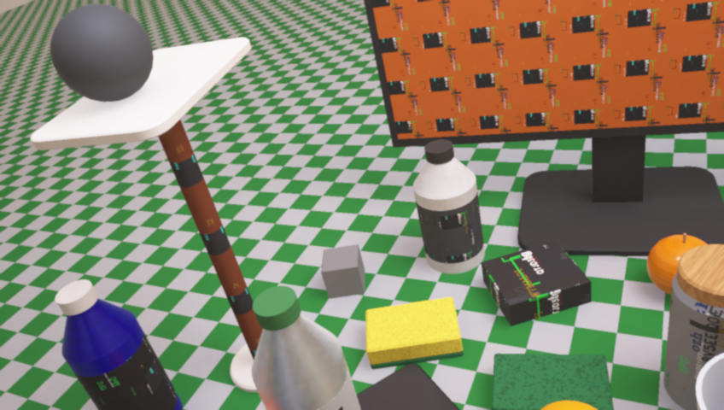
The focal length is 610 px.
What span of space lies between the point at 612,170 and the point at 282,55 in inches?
39.43

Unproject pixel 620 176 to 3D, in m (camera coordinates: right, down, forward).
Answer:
(0.296, -0.033, 0.695)

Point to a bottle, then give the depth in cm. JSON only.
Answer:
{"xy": [112, 354], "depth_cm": 51.1}

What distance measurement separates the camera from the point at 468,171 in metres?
0.65

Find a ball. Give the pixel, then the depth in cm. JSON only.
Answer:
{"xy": [102, 52], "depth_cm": 39.6}

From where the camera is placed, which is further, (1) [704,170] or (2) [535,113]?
(1) [704,170]

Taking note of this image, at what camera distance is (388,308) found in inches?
24.28

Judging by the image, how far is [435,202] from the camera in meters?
0.64

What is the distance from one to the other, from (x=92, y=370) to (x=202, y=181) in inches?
7.29

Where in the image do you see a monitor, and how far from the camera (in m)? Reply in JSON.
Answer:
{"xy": [567, 93], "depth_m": 0.648}

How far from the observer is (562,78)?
2.099ft

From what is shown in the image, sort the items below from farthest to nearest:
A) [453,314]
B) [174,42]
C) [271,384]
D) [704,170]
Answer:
[174,42] → [704,170] → [453,314] → [271,384]

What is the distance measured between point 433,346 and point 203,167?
0.62 meters

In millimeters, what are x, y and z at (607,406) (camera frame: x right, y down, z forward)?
(192, 158, 475)

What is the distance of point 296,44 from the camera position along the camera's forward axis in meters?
1.56

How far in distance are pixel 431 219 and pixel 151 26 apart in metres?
1.78

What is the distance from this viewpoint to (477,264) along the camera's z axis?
0.69m

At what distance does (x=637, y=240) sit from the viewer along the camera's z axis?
65.2cm

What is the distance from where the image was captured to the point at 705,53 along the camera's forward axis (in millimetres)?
587

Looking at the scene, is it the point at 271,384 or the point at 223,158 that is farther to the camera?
the point at 223,158
